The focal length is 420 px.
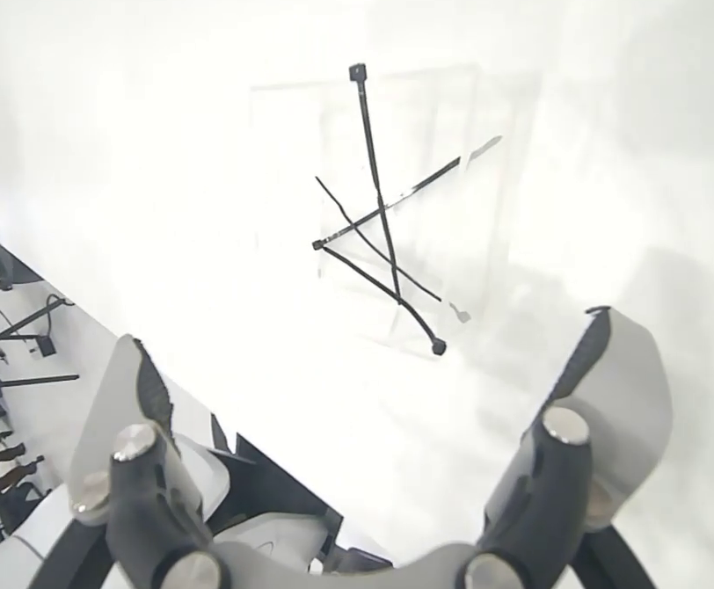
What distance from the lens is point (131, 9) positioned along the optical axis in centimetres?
25.4

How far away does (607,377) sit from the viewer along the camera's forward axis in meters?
0.086

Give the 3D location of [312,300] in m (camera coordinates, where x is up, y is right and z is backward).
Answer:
(-0.004, -0.023, -0.222)

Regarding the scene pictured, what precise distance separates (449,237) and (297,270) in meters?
0.090

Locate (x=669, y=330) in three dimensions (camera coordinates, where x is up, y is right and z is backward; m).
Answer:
(-0.013, 0.105, -0.133)

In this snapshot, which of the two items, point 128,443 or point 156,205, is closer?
point 128,443

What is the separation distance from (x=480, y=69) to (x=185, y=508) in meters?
0.164

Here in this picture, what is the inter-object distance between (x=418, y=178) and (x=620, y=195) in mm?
73

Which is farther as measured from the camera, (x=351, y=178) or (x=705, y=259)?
(x=351, y=178)

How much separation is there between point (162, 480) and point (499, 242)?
0.455ft

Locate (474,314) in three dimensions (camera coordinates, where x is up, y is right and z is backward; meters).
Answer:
(-0.009, 0.051, -0.170)

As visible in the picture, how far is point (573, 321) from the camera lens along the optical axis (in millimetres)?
149

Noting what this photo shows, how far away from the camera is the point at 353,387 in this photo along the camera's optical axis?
0.218 meters

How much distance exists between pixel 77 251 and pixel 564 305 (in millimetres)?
417

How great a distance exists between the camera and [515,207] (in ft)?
0.500

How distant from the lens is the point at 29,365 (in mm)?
2907

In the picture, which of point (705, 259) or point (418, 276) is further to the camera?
point (418, 276)

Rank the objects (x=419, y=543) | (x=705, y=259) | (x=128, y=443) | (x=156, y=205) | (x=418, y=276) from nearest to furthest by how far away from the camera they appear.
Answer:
1. (x=128, y=443)
2. (x=705, y=259)
3. (x=418, y=276)
4. (x=419, y=543)
5. (x=156, y=205)

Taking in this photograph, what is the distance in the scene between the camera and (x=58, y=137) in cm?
34.7

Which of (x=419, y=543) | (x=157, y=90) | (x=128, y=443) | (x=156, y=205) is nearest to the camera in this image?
(x=128, y=443)

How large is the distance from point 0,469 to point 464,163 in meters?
5.416

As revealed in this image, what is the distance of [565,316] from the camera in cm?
15.0

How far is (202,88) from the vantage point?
23.5 cm
